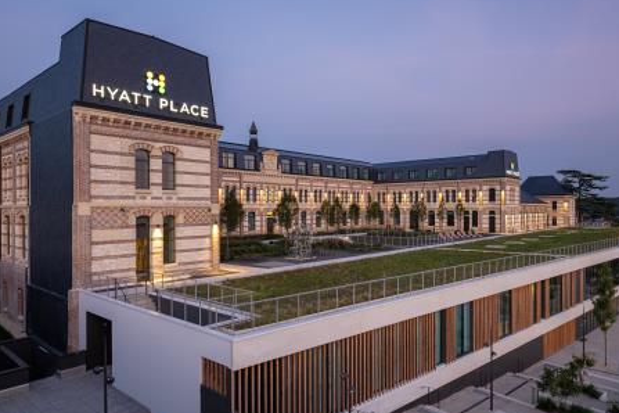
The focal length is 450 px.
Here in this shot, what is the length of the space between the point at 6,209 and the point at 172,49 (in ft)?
48.6

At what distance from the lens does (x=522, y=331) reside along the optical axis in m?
25.7

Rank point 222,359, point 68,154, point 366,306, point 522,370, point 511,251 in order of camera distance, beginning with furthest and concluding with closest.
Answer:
point 511,251
point 522,370
point 68,154
point 366,306
point 222,359

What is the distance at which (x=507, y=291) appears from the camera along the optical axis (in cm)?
2467

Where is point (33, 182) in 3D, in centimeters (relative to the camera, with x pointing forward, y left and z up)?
(2471, 1473, 127)

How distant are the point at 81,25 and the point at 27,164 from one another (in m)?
8.84

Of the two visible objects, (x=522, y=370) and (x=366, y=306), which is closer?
(x=366, y=306)

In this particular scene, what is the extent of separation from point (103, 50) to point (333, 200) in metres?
51.2

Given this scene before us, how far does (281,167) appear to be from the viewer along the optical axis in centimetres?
6388

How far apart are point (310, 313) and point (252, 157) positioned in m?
46.7

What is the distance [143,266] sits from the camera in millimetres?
23448

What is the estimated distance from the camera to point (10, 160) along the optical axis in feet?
92.2

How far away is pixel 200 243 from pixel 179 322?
11.4m

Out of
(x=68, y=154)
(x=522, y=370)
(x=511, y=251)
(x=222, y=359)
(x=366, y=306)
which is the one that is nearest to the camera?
(x=222, y=359)

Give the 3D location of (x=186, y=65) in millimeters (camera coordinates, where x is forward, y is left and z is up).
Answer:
(25359, 6789, 7756)

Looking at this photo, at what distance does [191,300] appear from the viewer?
16875mm

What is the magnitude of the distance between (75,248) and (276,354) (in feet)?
40.1

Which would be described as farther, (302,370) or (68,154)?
(68,154)

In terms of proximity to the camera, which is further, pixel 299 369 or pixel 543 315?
pixel 543 315

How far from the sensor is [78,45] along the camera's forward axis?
72.2ft

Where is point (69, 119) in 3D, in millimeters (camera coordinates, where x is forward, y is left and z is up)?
(21124, 10938, 3937)

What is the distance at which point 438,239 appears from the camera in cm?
5005

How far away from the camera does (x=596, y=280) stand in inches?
1393
